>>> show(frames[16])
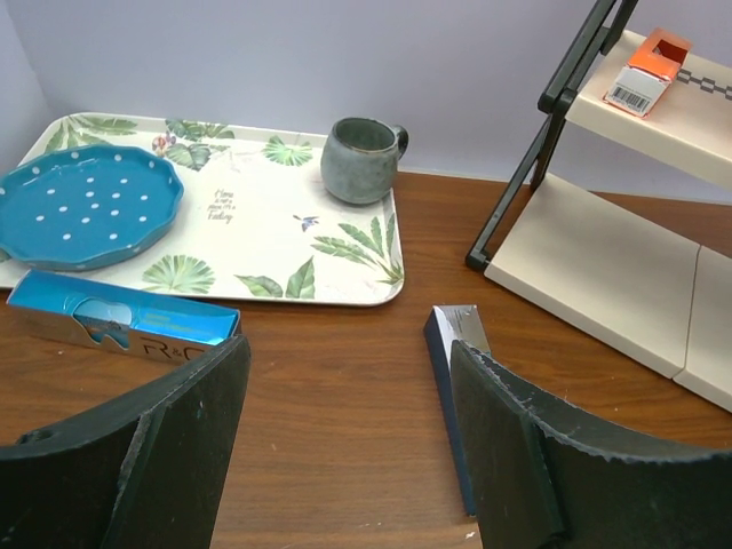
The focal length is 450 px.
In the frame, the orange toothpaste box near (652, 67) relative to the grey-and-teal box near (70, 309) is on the right.
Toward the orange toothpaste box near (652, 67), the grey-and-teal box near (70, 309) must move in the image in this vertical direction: up.
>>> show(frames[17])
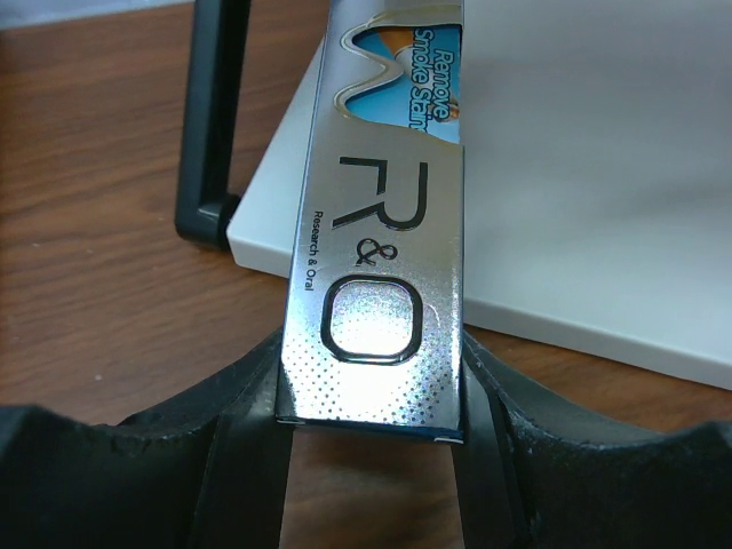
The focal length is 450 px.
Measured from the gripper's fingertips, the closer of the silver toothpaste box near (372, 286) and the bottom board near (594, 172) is the silver toothpaste box.
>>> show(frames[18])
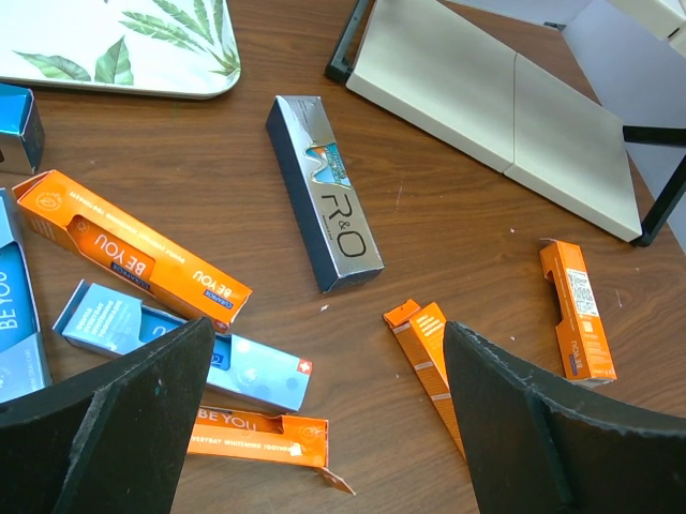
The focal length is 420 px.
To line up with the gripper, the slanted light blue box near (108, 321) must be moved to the right in this image.
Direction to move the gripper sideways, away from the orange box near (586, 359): left.
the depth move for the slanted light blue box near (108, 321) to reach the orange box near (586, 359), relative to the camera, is farther
